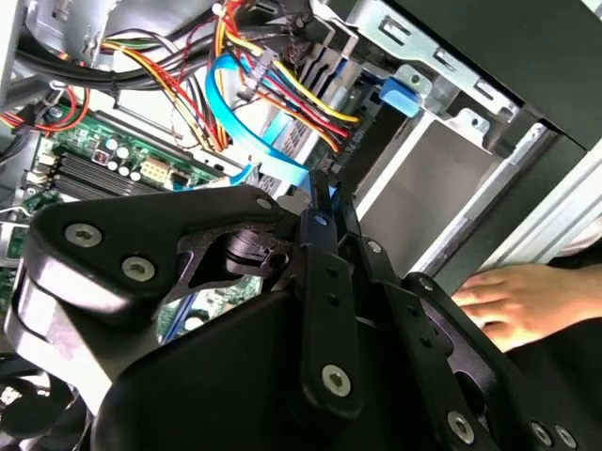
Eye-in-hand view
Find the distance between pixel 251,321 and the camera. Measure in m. 0.078 meters
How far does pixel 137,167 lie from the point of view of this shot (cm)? 29.9 centimeters
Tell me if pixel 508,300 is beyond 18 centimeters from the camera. yes
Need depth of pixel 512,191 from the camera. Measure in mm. 169 millimeters
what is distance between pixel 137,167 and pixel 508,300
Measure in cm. 39.3 centimeters
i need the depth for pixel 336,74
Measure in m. 0.193 meters
